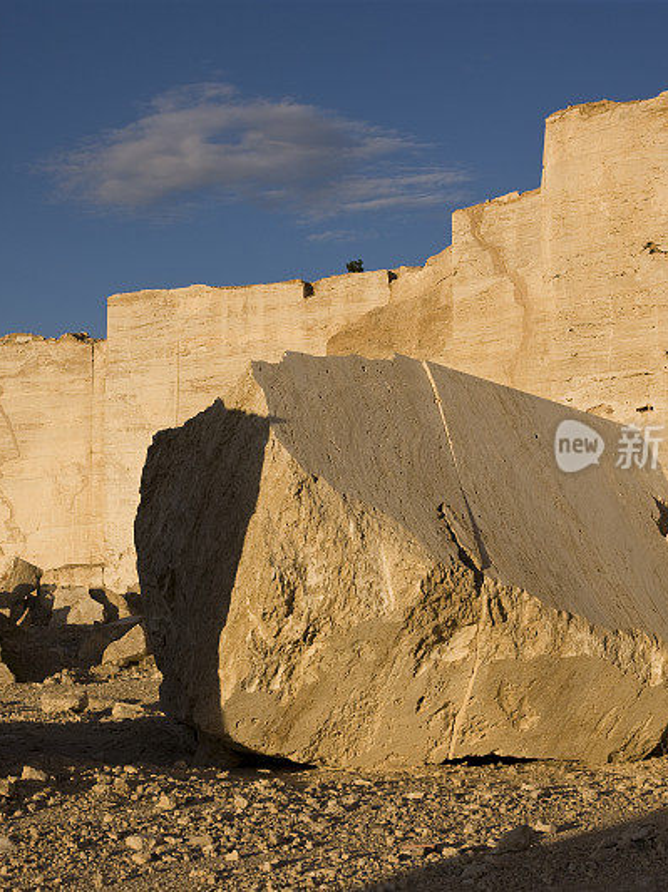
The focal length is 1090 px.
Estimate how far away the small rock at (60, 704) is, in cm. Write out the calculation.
Edge pixels: (39, 703), (88, 702)
Physical size ≈ 26.8 cm
Apparent size = √((88 − 39)² + (703 − 702)²) = 49 px
Distance from the camera = focal length × physical size ÷ apparent size = 1090 × 26.8 ÷ 49 = 596.2 cm
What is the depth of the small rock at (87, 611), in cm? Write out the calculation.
Edge pixels: (66, 615), (105, 616)
Physical size ≈ 36.0 cm
Apparent size = √((105 − 66)² + (616 − 615)²) = 39 px
Distance from the camera = focal length × physical size ÷ apparent size = 1090 × 36.0 ÷ 39 = 1006.2 cm
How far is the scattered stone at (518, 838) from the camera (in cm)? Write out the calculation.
Edge pixels: (494, 850), (536, 832)
Physical size ≈ 12.2 cm
Apparent size = √((536 − 494)² + (850 − 832)²) = 46 px
Distance from the camera = focal length × physical size ÷ apparent size = 1090 × 12.2 ÷ 46 = 289.1 cm
